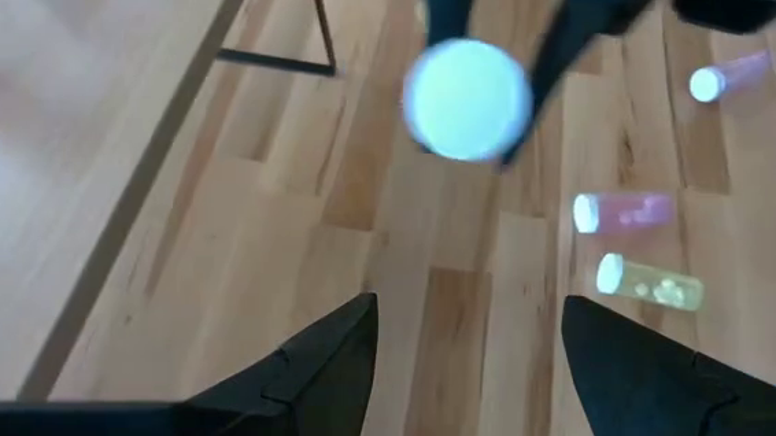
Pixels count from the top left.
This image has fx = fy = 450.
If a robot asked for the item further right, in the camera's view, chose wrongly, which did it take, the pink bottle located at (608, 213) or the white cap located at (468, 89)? the white cap
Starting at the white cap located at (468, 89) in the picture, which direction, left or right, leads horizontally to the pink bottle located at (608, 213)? right
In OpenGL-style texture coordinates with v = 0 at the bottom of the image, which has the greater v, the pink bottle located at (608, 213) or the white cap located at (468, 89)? the white cap
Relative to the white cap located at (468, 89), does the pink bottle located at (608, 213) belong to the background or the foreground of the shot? the background
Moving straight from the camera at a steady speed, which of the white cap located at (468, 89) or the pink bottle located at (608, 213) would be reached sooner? the white cap
